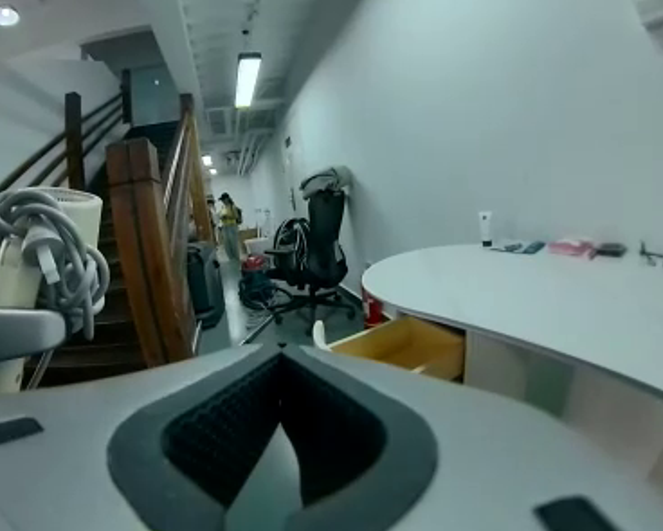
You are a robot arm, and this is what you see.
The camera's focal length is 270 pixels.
Seen from the camera, the drawer @ x=413, y=344 lies at a depth of 81 cm.
In terms of distance to the camera, between point x=334, y=296 and point x=328, y=260 the larger belongs to point x=334, y=296.
When point x=294, y=42 and point x=420, y=168 are compared by camera distance, the farther is point x=294, y=42.
The straight-line distance between point x=294, y=42 and the drawer @ x=413, y=344 is 251 cm.
Ranking point x=312, y=81 and point x=271, y=72 by depth, the farther comes out as point x=271, y=72.
The camera is separated from point x=400, y=229 by 150 cm.
